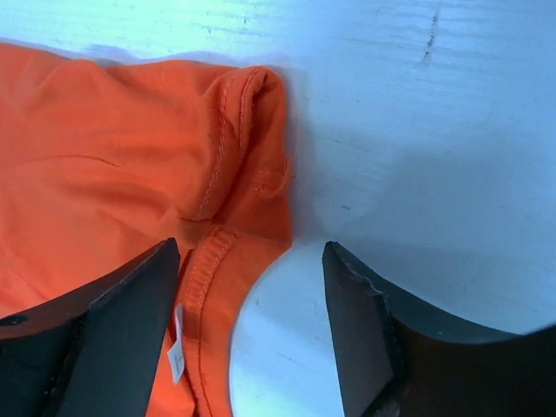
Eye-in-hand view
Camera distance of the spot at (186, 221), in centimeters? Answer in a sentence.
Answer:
Along the camera's viewing axis, the spot at (186, 221) is 16.2cm out.
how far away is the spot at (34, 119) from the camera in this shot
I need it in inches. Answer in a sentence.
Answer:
The spot at (34, 119) sits 8.1in from the camera.
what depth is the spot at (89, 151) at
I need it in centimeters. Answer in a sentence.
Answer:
The camera is separated from the spot at (89, 151) by 19.3cm.
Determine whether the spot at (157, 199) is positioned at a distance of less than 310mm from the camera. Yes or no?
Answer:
yes
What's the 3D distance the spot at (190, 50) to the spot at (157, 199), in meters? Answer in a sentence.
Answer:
From the spot at (190, 50) to the spot at (157, 199) it is 0.065m.
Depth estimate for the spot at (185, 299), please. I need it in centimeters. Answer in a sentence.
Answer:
The spot at (185, 299) sits 19.7cm from the camera.
